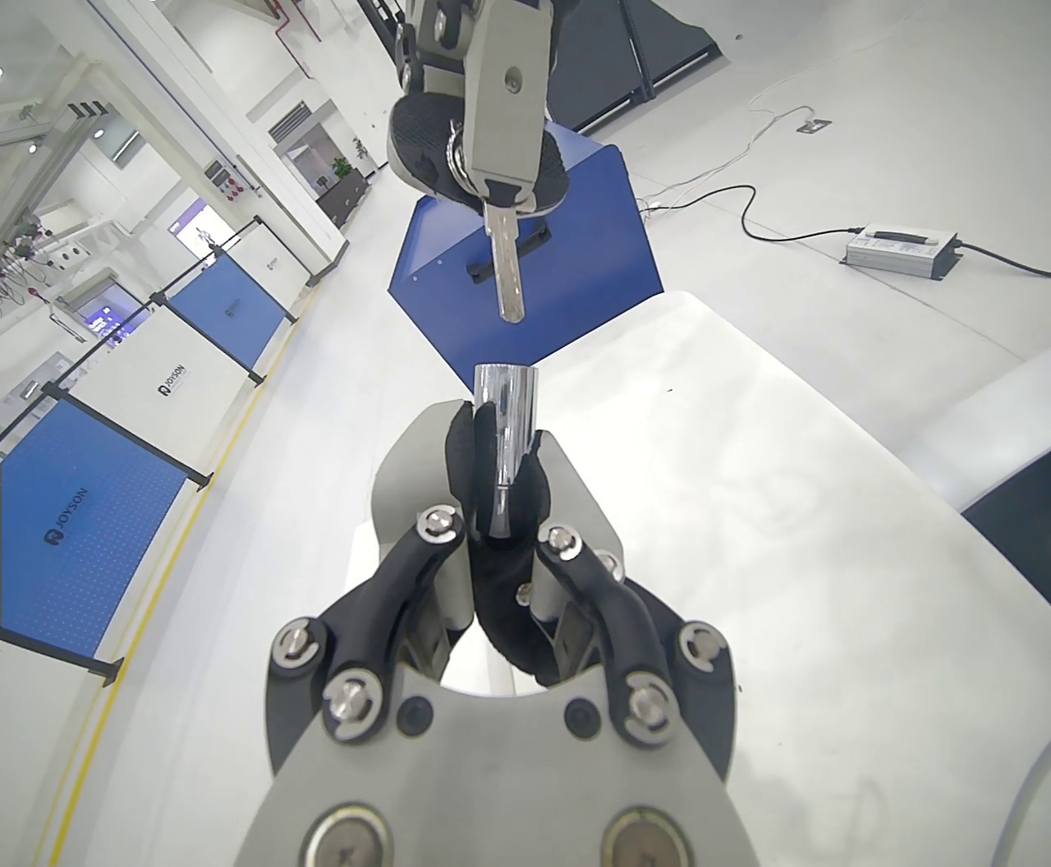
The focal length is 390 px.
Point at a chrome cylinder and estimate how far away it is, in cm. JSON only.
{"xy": [505, 389], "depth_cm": 11.9}
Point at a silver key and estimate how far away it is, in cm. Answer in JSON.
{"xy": [502, 221], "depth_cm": 12.2}
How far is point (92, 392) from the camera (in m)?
2.62
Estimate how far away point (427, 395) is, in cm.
207.3
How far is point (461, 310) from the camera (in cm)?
67.8
